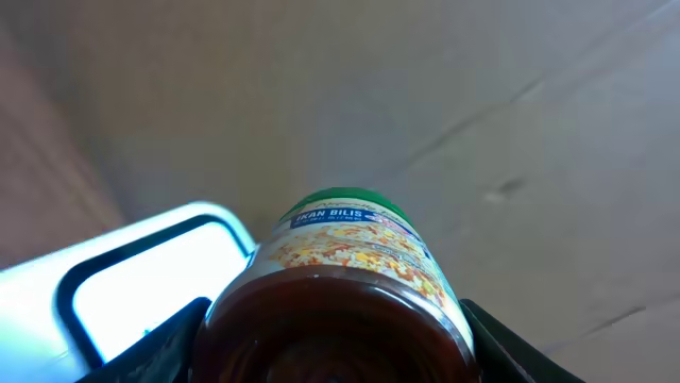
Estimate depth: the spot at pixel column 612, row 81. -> roughly 183 millimeters
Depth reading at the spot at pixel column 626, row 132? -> roughly 184 millimeters
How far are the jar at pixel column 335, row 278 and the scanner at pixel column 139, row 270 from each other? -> roughly 110 millimeters
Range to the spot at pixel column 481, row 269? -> roughly 206 millimeters
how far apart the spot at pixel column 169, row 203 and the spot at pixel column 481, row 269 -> roughly 214 millimeters
